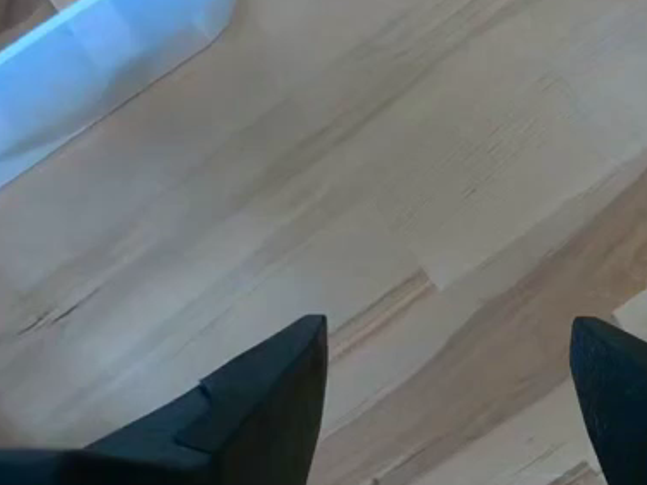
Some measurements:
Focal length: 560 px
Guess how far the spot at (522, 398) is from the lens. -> It's roughly 8.0 inches from the lens.
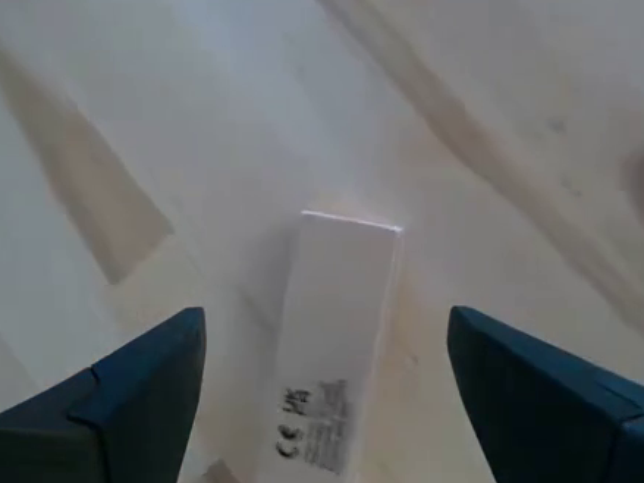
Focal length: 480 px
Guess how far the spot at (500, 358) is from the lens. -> It's roughly 3.4 inches from the lens.
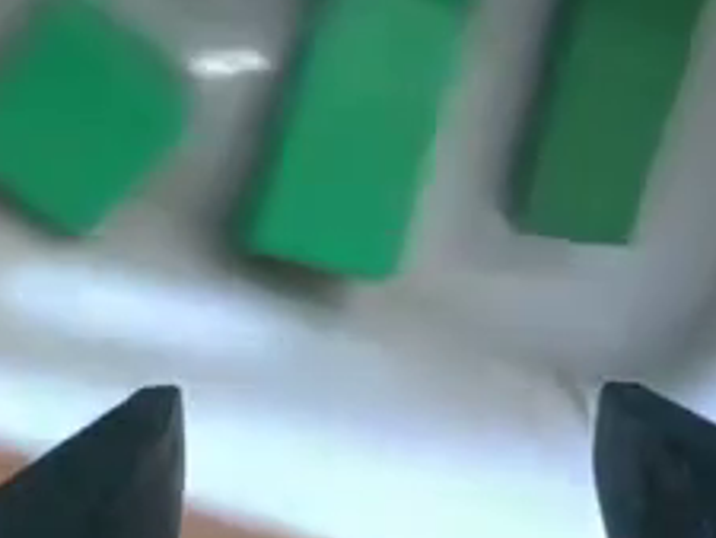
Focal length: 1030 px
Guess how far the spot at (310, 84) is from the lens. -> It's roughly 7.4 inches from the lens.
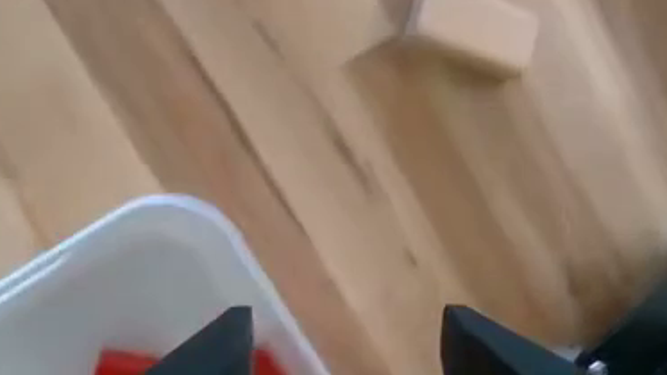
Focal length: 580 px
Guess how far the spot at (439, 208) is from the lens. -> It's roughly 11.4 inches from the lens.
